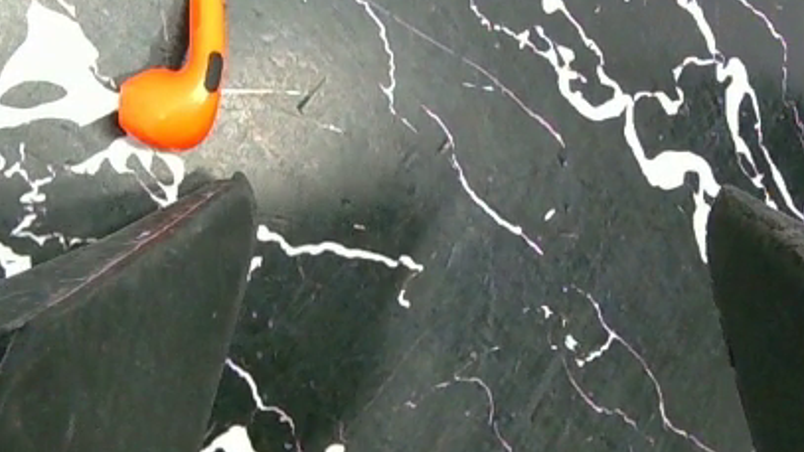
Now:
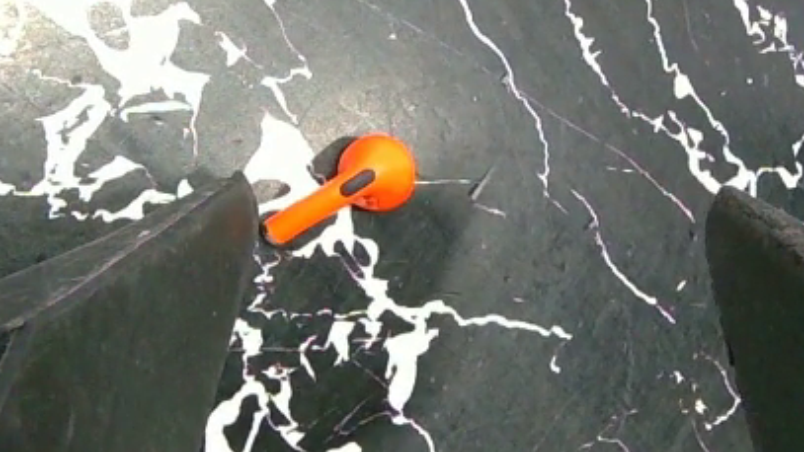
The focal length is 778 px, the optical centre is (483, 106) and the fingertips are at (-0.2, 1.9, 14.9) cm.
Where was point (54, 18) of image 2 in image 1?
out of view
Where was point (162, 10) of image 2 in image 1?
out of view
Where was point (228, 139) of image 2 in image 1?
out of view
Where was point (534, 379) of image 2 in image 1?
[379, 314]
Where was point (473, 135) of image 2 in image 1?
[302, 40]
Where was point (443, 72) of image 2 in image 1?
out of view
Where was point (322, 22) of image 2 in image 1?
out of view
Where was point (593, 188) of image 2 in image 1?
[448, 106]
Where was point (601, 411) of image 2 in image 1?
[458, 348]
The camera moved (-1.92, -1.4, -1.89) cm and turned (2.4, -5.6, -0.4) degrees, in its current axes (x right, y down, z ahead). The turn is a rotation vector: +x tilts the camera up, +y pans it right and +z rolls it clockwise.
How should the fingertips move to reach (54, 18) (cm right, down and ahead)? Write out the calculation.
Match in image 1: out of view, so can't triangulate
Depth by eye ≈ 13.6 cm
Right of the camera = (x - centre x) * depth / focal length = (54 - 483) * 13.6 / 778 = -7.5 cm
Down from the camera = (y - centre y) * depth / focal length = (18 - 106) * 13.6 / 778 = -1.5 cm
From the fingertips = (right, down, depth) - fingertips = (-7.5, -1.5, 13.6) - (-0.2, 1.9, 14.9) = (-7.3, -3.4, -1.3) cm
If I closed now, would that point be between the fingertips? no
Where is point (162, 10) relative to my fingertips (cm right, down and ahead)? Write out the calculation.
Match in image 1: out of view, so can't triangulate
Depth by eye ≈ 14.6 cm
Right of the camera = (x - centre x) * depth / focal length = (162 - 483) * 14.6 / 778 = -6.0 cm
Down from the camera = (y - centre y) * depth / focal length = (10 - 106) * 14.6 / 778 = -1.8 cm
From the fingertips = (right, down, depth) - fingertips = (-6.0, -1.8, 14.6) - (-0.2, 1.9, 14.9) = (-5.8, -3.7, -0.3) cm
If I closed now, would that point be between the fingertips? no
